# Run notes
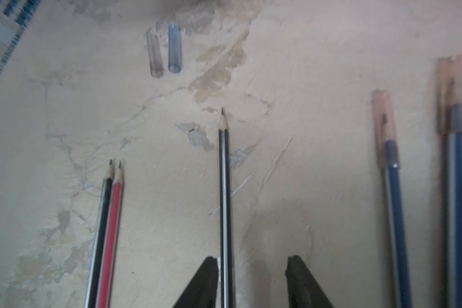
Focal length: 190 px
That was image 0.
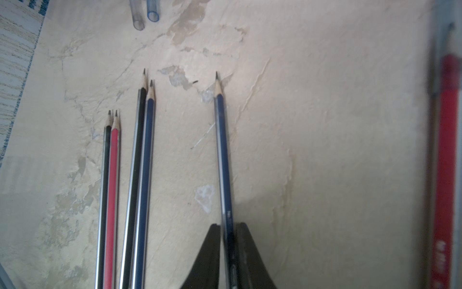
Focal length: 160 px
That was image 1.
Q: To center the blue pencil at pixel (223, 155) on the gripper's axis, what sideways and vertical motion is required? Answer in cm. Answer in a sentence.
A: Shift it 0.4 cm to the left and 3.4 cm up.
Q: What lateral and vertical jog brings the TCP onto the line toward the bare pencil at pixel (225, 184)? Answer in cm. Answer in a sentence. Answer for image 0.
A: Move the gripper 2.1 cm to the left and 1.0 cm up.
